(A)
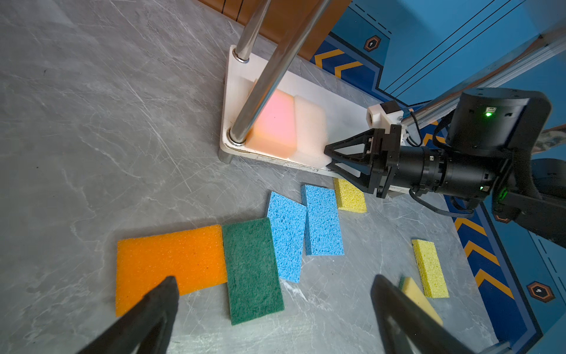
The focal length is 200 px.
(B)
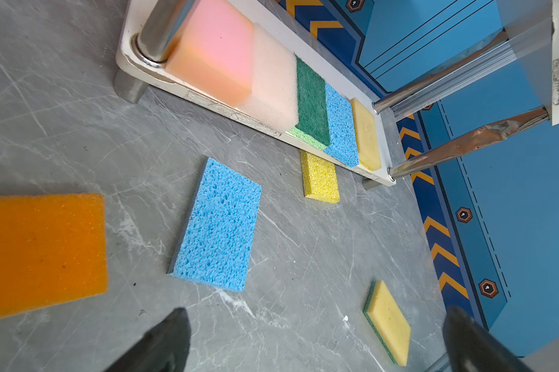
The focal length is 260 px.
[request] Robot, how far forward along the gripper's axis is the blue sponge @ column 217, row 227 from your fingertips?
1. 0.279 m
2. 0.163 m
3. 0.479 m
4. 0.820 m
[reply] 2. 0.163 m
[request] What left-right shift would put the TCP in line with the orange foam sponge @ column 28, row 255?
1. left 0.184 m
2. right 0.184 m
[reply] 1. left 0.184 m
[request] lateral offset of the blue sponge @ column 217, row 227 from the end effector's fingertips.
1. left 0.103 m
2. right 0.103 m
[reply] 1. left 0.103 m
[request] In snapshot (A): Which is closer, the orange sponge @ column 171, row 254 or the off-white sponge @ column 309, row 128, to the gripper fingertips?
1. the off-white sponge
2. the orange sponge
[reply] 2. the orange sponge
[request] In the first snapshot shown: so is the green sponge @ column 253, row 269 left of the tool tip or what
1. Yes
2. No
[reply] 1. Yes
